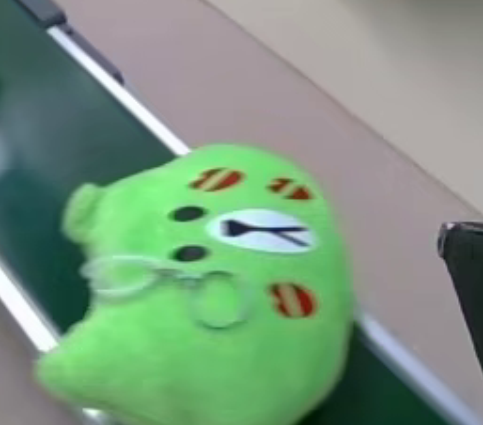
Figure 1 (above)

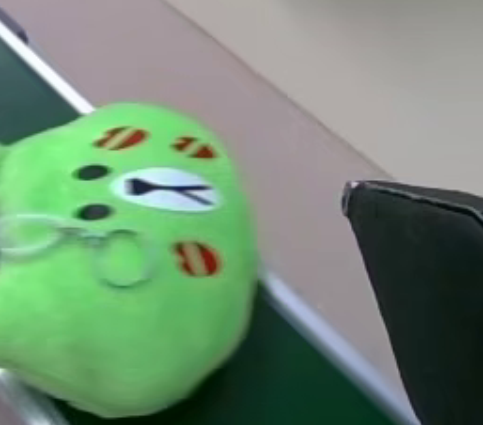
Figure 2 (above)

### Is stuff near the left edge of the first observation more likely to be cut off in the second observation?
Yes.

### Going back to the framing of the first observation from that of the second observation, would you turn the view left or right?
Left.

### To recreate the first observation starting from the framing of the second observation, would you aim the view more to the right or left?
Left.

